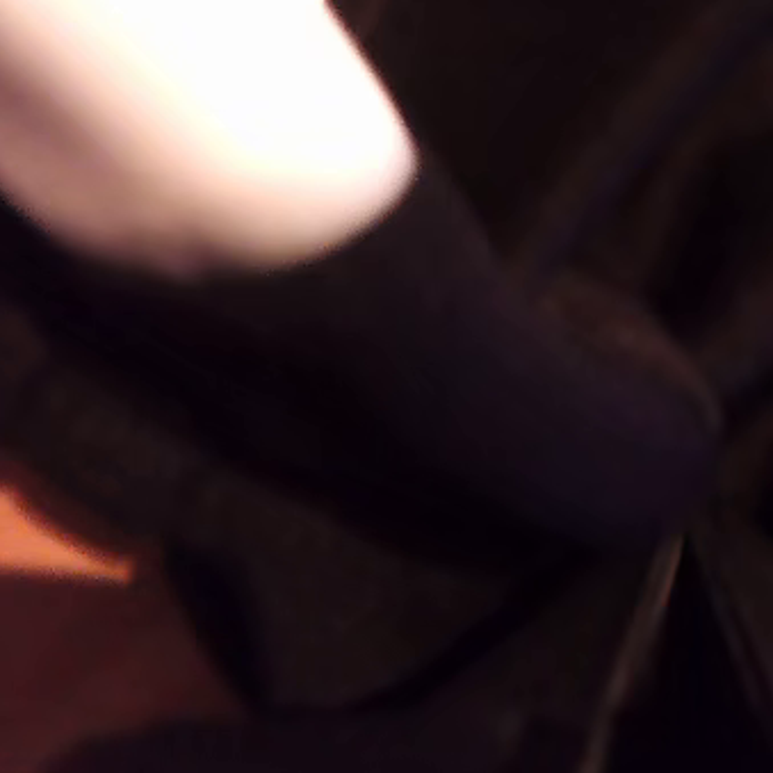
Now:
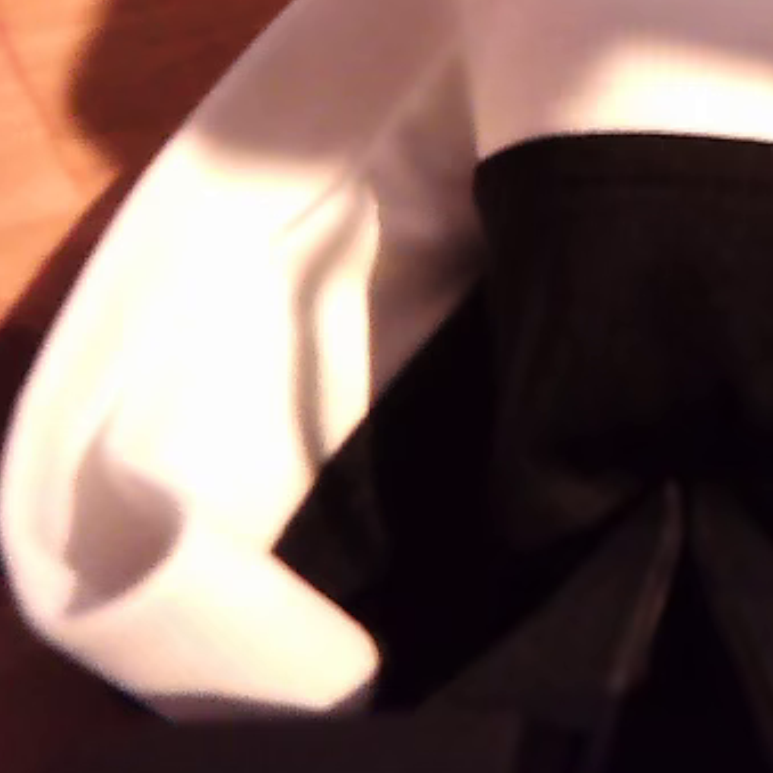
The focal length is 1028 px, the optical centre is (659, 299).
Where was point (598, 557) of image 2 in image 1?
on the gripper
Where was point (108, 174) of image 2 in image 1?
out of view
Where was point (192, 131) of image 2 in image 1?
out of view
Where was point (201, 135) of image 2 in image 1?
out of view
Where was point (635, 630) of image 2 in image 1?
on the gripper
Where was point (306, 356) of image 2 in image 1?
out of view
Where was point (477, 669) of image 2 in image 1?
on the gripper
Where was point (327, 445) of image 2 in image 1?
out of view
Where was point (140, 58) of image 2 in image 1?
out of view
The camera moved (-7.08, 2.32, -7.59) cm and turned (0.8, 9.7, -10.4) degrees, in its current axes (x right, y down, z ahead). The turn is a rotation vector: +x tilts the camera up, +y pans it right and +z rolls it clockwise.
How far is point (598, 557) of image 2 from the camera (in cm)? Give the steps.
Match in image 1: it moves with the camera, so can't triangulate
Depth by eye ≈ 10.8 cm
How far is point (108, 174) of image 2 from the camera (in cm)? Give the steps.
Match in image 1: out of view, so can't triangulate
Depth by eye ≈ 15.6 cm
